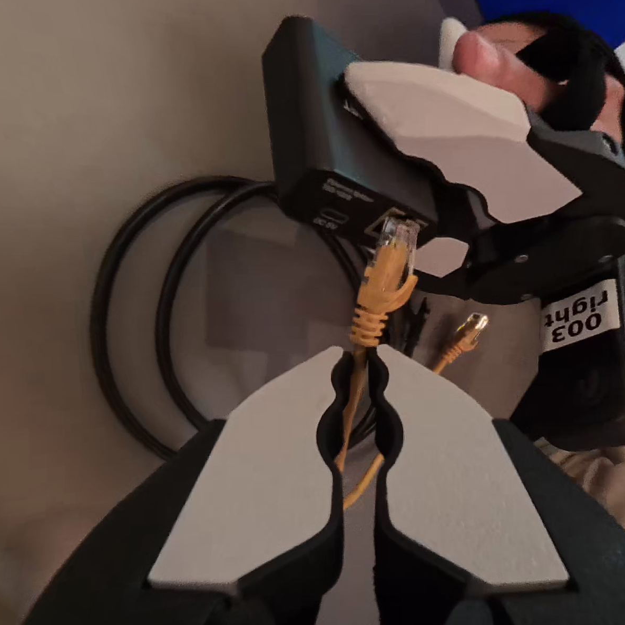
the surface at (584, 88) camera depth: 14.0 centimeters
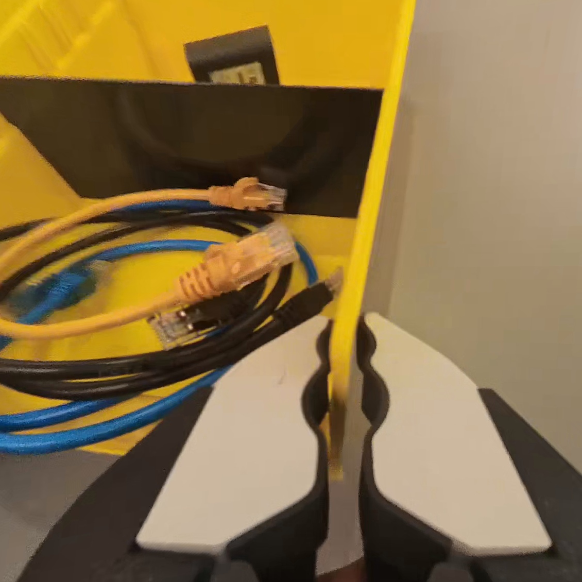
the surface at (366, 1) camera depth: 27.7 centimeters
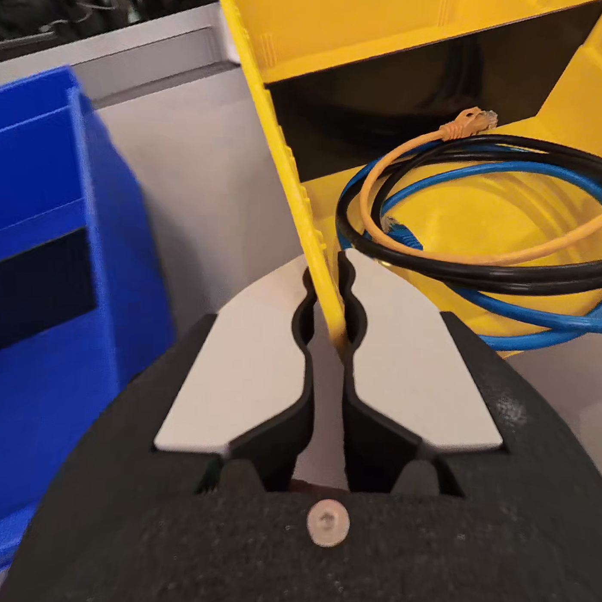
the surface at (351, 340) camera depth: 10.6 centimeters
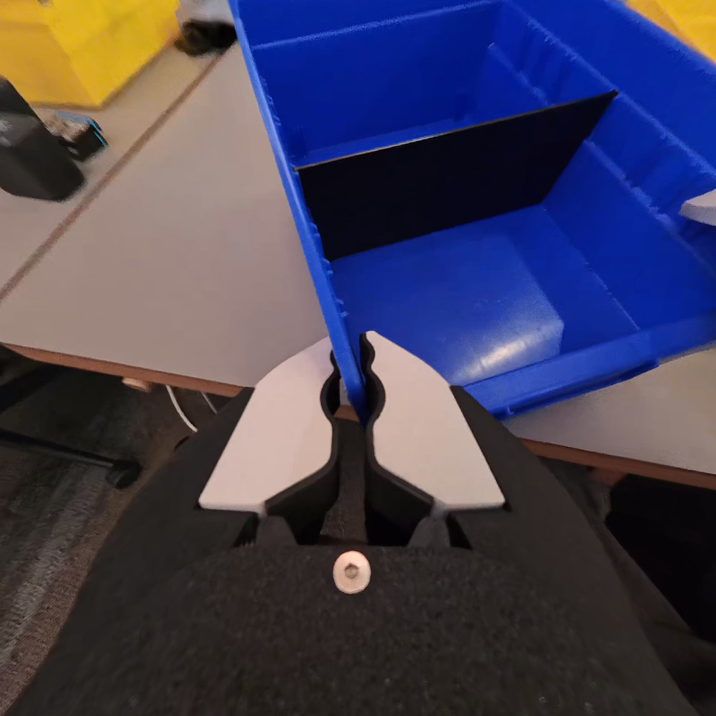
the surface at (325, 7) camera depth: 21.2 centimeters
